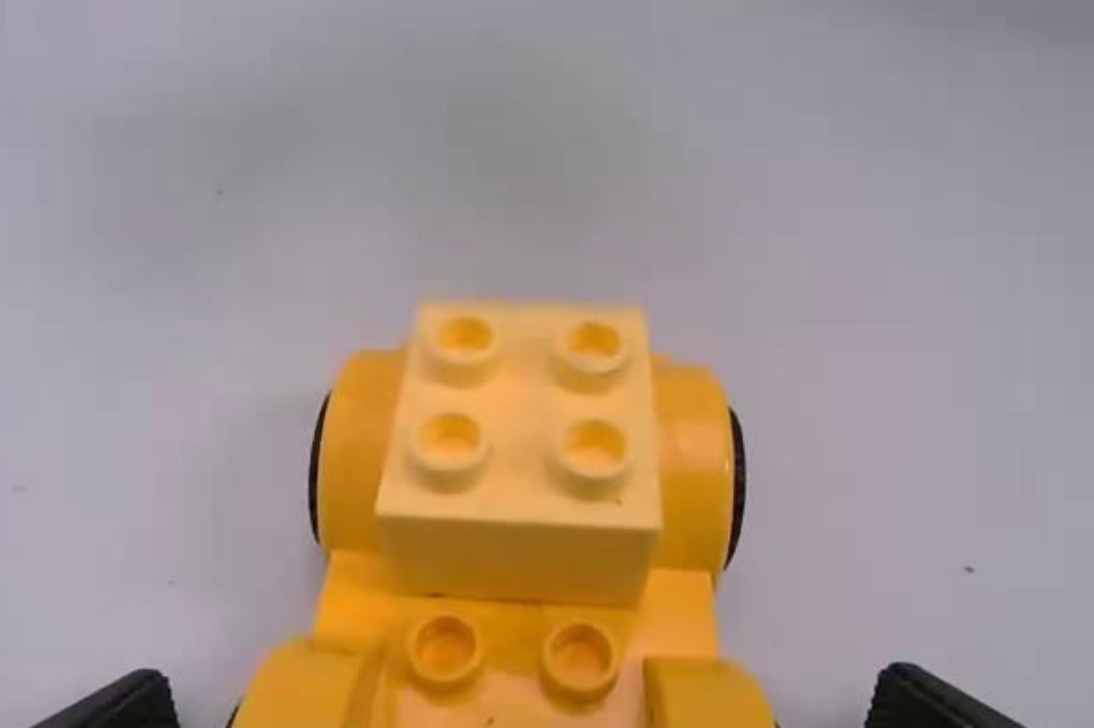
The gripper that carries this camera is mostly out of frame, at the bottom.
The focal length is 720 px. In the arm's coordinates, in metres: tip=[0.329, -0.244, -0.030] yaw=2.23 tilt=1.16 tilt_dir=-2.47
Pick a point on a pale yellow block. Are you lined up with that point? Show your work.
Pale yellow block: at (517, 554)
Where the gripper would land if lowered vertically: (525, 708)
Gap right in the image ≈ 0.000 m
Gap up in the image ≈ 0.010 m
Image right, in the arm's axes = (cos(yaw), sin(yaw)) = (cos(2.23), sin(2.23)) = (-0.612, 0.790)
Image up, in the arm's axes = (-sin(yaw), cos(yaw)) = (-0.790, -0.612)
Move = gap right × image right + gap up × image up = 0.000 × (-0.612, 0.790) + 0.010 × (-0.790, -0.612) = (-0.008, -0.006) m
Target = tip + move = (0.329, -0.244) + (-0.008, -0.006) = (0.321, -0.250) m
Distance to move = √((-0.008)² + (-0.006)²) = 0.010 m
Lined up (within 0.02 m)? 0.010 < 0.02, so yes
